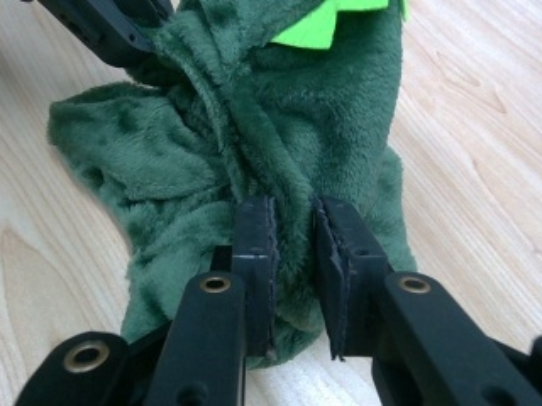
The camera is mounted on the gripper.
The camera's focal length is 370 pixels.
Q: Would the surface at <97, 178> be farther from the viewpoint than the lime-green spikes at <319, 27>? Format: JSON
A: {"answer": true}
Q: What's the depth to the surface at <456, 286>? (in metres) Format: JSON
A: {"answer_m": 0.177}
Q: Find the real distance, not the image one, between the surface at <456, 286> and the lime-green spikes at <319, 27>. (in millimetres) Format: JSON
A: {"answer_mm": 133}
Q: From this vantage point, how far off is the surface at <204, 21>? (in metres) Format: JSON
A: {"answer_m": 0.145}
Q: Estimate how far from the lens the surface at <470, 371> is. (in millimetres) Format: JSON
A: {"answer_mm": 50}
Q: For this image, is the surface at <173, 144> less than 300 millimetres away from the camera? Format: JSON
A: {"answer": true}
